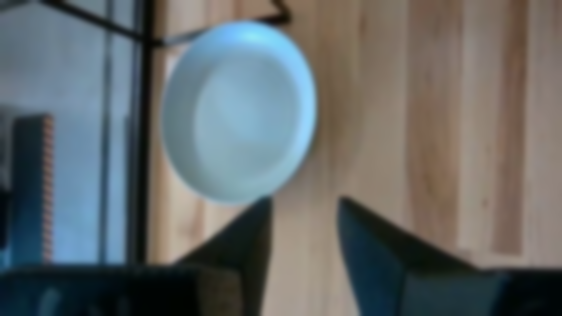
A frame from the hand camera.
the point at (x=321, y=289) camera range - 288 millimetres.
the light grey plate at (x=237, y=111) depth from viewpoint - 328 millimetres.
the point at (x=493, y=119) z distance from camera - 232 millimetres.
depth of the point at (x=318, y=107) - 293 millimetres.
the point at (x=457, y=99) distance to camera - 243 millimetres.
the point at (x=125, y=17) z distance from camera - 382 millimetres.
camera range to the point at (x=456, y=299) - 45 millimetres.
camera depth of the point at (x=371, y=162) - 271 millimetres.
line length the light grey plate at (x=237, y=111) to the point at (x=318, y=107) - 96 millimetres.
